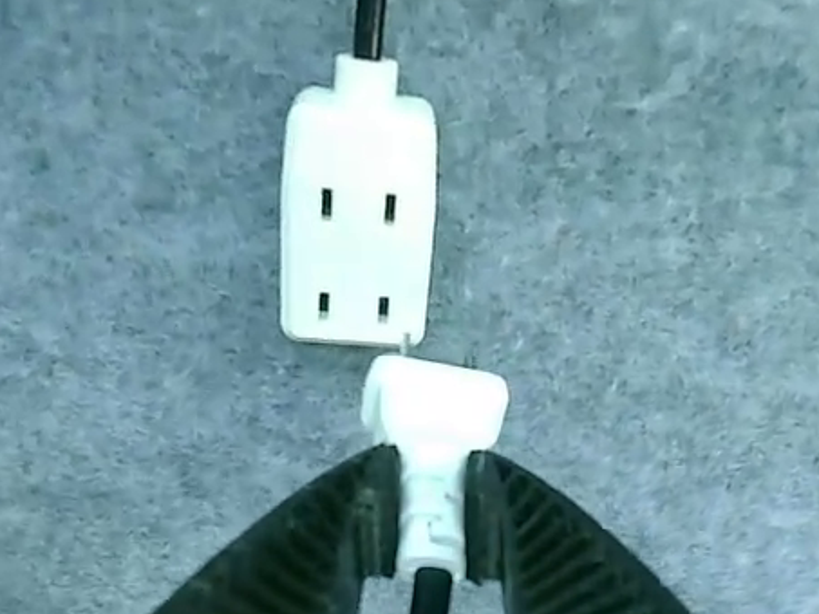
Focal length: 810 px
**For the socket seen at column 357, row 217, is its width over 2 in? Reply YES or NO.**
NO

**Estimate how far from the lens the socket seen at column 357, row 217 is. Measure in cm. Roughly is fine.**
16 cm

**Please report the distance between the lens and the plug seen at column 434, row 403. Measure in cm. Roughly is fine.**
14 cm

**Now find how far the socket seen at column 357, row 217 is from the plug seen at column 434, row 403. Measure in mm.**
43 mm

